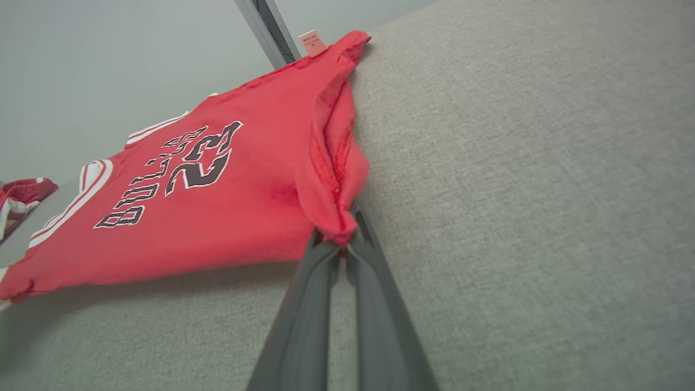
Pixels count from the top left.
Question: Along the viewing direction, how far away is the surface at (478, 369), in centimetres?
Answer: Looks like 9.8 centimetres.

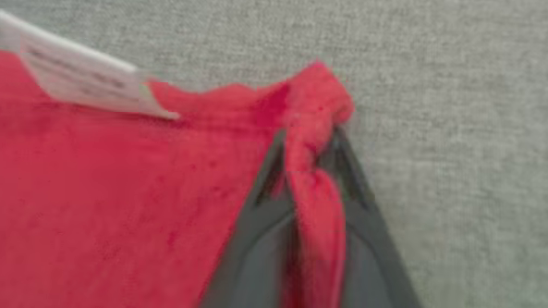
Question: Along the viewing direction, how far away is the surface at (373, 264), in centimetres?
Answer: Looks like 6.7 centimetres.

